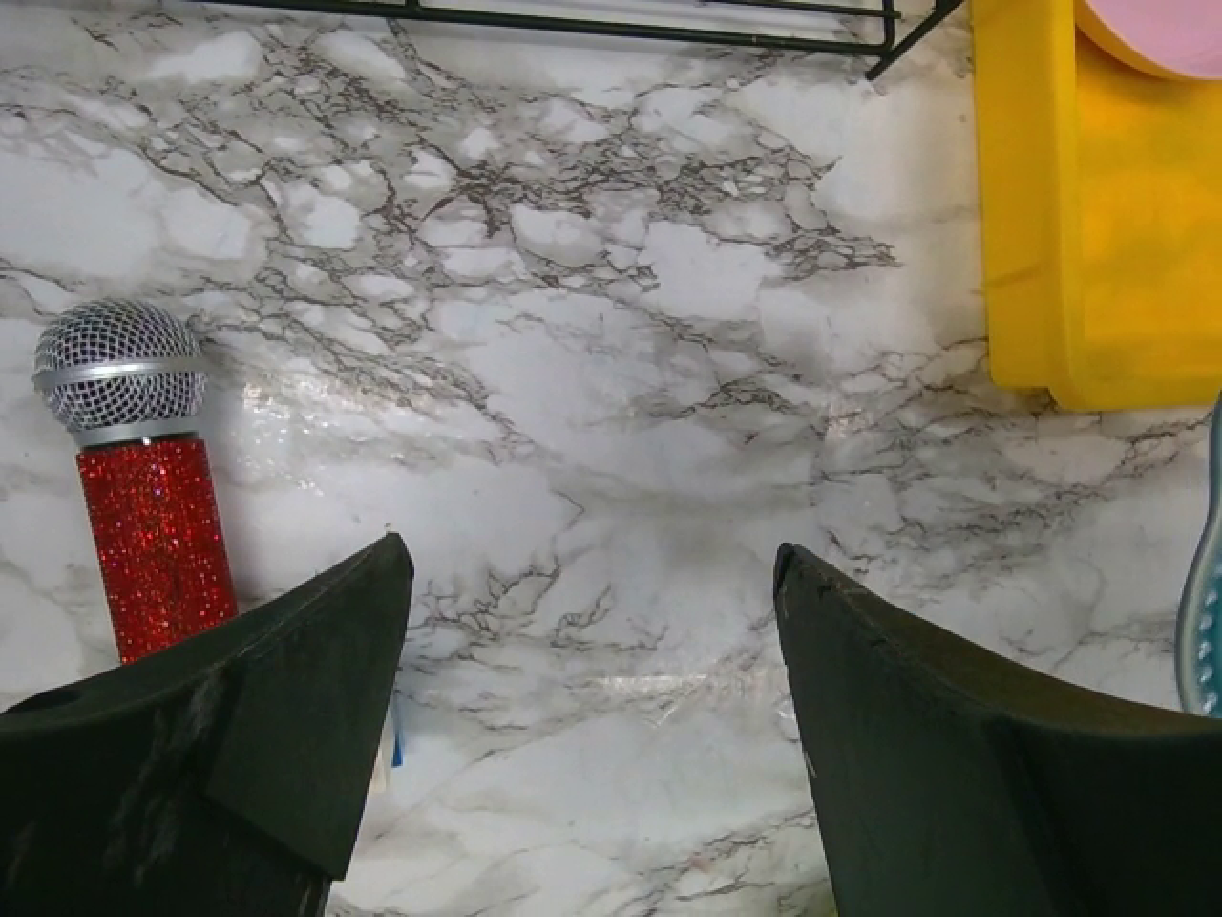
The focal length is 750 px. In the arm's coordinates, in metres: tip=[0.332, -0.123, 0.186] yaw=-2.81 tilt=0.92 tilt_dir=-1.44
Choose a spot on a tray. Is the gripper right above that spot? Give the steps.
Tray: pixel (1100, 161)
Going straight down, the gripper lands at: (498, 519)
Offset right in the picture ≈ 0.307 m
Offset up in the picture ≈ 0.181 m
Picture right, in the arm's axes = (cos(yaw), sin(yaw)) = (cos(-2.81), sin(-2.81)) = (-0.946, -0.326)
Picture up, in the arm's axes = (-sin(yaw), cos(yaw)) = (0.326, -0.946)
Move = offset right × picture right + offset up × picture up = 0.307 × (-0.946, -0.326) + 0.181 × (0.326, -0.946) = (-0.231, -0.271) m
Goal = tip + move = (0.332, -0.123) + (-0.231, -0.271) = (0.101, -0.394) m
Distance to move = √((-0.231)² + (-0.271)²) = 0.356 m
Lined up (within 0.02 m)? 0.356 ≥ 0.02, so no
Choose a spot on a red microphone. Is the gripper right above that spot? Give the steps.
Red microphone: pixel (121, 367)
Going straight down, the gripper lands at: (498, 519)
Offset right in the picture ≈ -0.125 m
Offset up in the picture ≈ 0.052 m
Picture right, in the arm's axes = (cos(yaw), sin(yaw)) = (cos(-2.81), sin(-2.81)) = (-0.946, -0.326)
Picture up, in the arm's axes = (-sin(yaw), cos(yaw)) = (0.326, -0.946)
Move = offset right × picture right + offset up × picture up = -0.125 × (-0.946, -0.326) + 0.052 × (0.326, -0.946) = (0.135, -0.008) m
Goal = tip + move = (0.332, -0.123) + (0.135, -0.008) = (0.467, -0.131) m
Distance to move = √(0.135² + (-0.008)²) = 0.135 m
Lined up (within 0.02 m)? 0.135 ≥ 0.02, so no
